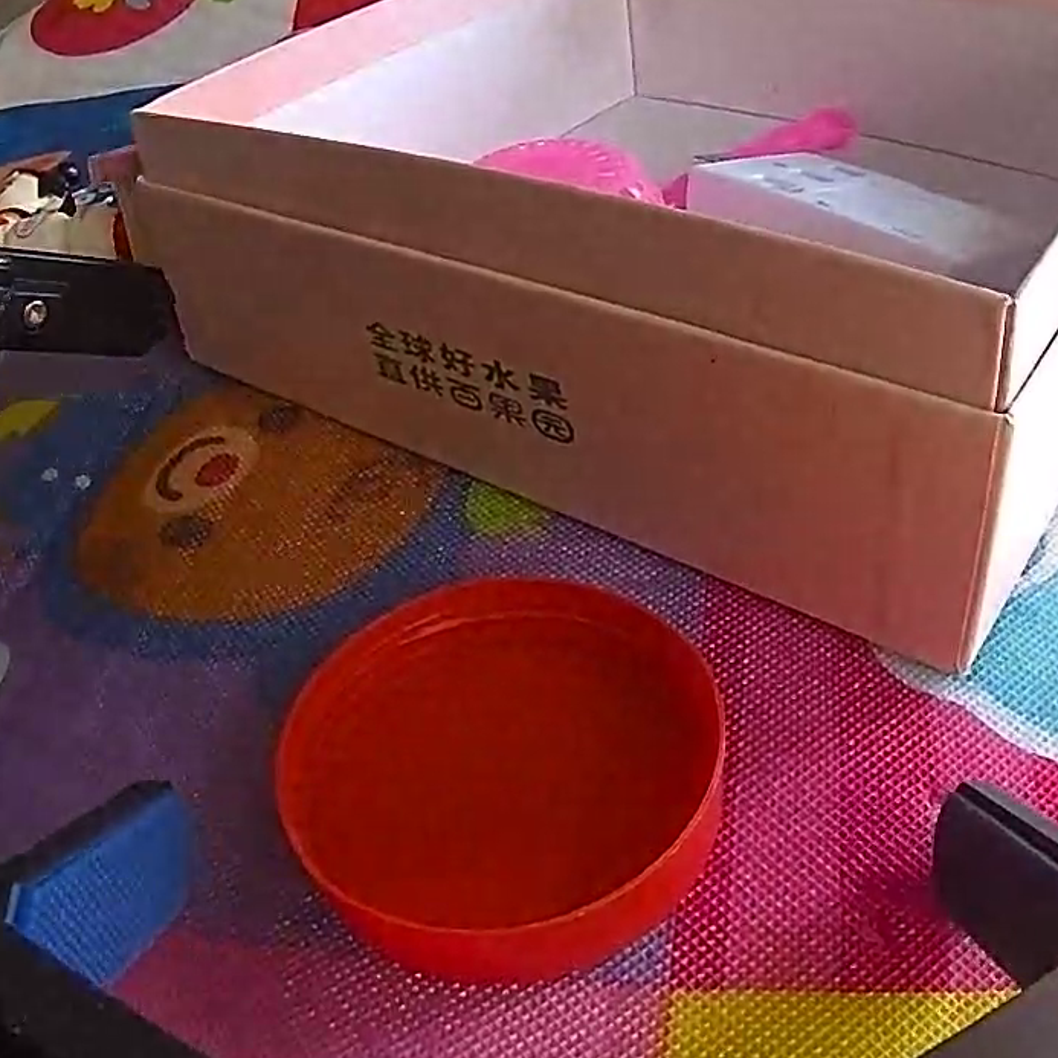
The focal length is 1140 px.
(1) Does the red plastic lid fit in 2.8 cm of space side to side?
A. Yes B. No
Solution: B
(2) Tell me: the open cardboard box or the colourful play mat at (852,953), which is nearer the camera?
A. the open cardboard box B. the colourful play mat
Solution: B
